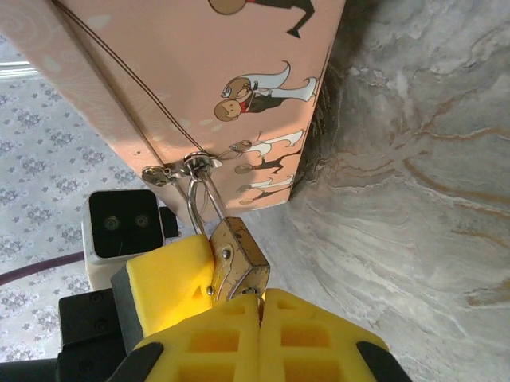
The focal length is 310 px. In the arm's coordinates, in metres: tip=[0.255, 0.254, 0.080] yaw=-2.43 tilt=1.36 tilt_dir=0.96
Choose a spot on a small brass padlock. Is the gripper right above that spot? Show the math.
Small brass padlock: pixel (236, 259)
Where the gripper would land: (445, 267)
Offset right in the image ≈ -0.017 m
Offset up in the image ≈ 0.004 m
Image right, in the arm's axes = (cos(yaw), sin(yaw)) = (cos(-2.43), sin(-2.43)) = (-0.757, -0.653)
Image up, in the arm's axes = (-sin(yaw), cos(yaw)) = (0.653, -0.757)
Move = offset right × image right + offset up × image up = -0.017 × (-0.757, -0.653) + 0.004 × (0.653, -0.757) = (0.015, 0.008) m
Target = tip + move = (0.255, 0.254) + (0.015, 0.008) = (0.270, 0.262) m
Length of the move = √(0.015² + 0.008²) = 0.017 m
Lined up (within 0.02 m)? 0.017 < 0.02, so yes
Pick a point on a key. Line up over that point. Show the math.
Key: pixel (261, 304)
Where the gripper would land: (445, 267)
Offset right in the image ≈ 0.005 m (measured parallel to the ground, though from here the point appears left of the landing spot)
Offset up in the image ≈ 0.010 m (measured parallel to the ground, though from here the point appears below the landing spot)
Image right, in the arm's axes = (cos(yaw), sin(yaw)) = (cos(-2.43), sin(-2.43)) = (-0.757, -0.653)
Image up, in the arm's axes = (-sin(yaw), cos(yaw)) = (0.653, -0.757)
Move = offset right × image right + offset up × image up = 0.005 × (-0.757, -0.653) + 0.010 × (0.653, -0.757) = (0.003, -0.011) m
Target = tip + move = (0.255, 0.254) + (0.003, -0.011) = (0.258, 0.243) m
Length of the move = √(0.003² + (-0.011)²) = 0.011 m
Lined up before the move (within 0.02 m)? 0.011 < 0.02, so yes
